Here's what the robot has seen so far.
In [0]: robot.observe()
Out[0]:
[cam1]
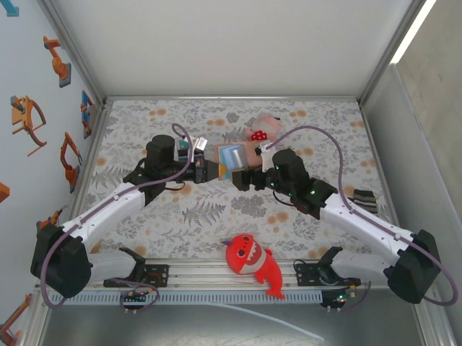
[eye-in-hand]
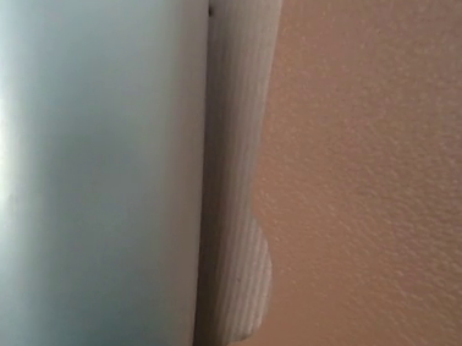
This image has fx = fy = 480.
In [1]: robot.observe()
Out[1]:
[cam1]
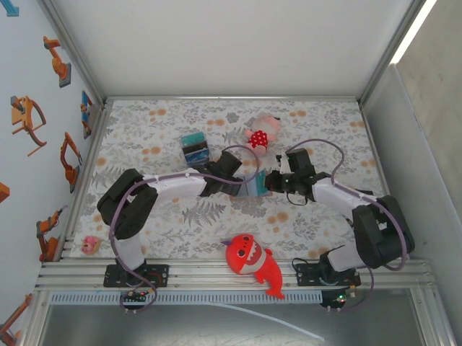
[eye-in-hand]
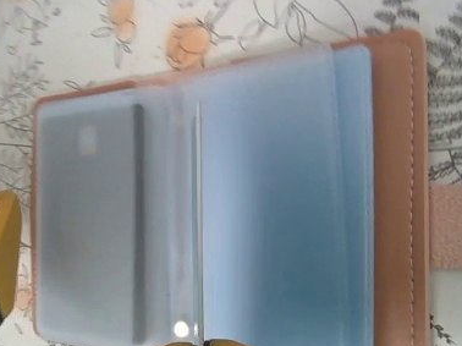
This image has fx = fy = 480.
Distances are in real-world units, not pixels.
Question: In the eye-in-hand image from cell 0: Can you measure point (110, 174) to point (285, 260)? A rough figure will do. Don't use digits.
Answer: One inch

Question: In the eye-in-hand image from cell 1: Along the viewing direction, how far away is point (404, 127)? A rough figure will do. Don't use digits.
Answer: Five inches

